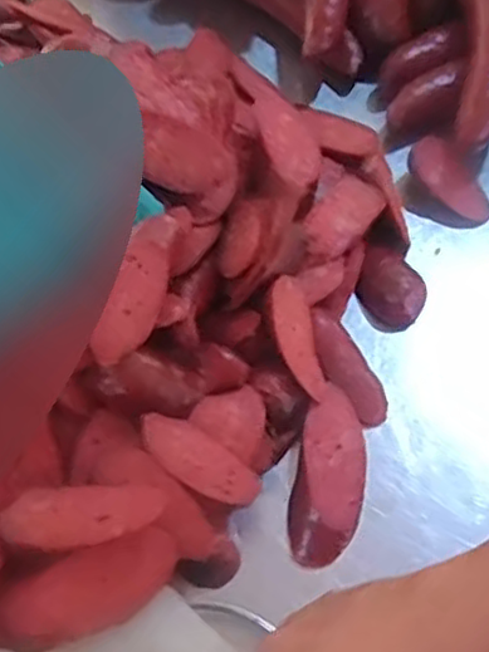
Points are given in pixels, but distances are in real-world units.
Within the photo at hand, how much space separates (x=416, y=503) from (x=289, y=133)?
265 millimetres

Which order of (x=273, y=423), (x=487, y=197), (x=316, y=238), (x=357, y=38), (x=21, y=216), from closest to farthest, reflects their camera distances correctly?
(x=21, y=216)
(x=273, y=423)
(x=316, y=238)
(x=487, y=197)
(x=357, y=38)

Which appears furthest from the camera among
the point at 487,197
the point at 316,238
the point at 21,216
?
the point at 487,197

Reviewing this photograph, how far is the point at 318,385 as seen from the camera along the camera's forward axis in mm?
464

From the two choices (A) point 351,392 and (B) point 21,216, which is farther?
(A) point 351,392

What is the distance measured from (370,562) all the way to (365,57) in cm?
41.8

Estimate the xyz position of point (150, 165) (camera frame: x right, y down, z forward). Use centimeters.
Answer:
(-5.6, -9.5, 48.3)

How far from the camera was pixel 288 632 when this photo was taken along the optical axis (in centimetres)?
32.0

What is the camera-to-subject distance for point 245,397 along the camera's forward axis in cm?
44.8

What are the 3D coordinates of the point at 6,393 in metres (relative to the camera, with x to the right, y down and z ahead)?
(-0.122, 0.035, 0.407)

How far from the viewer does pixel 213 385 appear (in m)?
0.446

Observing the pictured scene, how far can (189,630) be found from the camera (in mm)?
385

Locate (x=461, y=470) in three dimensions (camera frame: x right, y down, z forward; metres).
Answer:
(0.124, 0.083, 0.450)

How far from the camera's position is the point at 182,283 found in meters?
0.452

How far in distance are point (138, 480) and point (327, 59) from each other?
16.08 inches

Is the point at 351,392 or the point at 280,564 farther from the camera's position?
the point at 351,392

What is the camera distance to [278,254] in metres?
0.471

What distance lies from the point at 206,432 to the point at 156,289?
8.1 centimetres

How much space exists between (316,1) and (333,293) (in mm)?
270

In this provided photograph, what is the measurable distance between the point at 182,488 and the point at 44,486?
72 millimetres

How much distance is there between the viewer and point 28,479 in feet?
1.328

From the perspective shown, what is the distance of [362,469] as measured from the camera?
0.450 m

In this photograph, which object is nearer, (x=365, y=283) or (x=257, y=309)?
(x=257, y=309)
